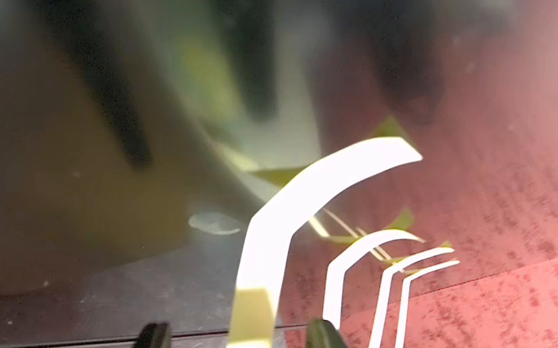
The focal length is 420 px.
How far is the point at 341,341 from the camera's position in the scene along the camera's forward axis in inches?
3.65

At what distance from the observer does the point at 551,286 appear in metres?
0.75

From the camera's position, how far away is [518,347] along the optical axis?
0.76m

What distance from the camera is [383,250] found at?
0.19 m

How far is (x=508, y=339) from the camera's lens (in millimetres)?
764

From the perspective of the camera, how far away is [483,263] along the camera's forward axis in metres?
0.31

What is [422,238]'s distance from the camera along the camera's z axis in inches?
7.31
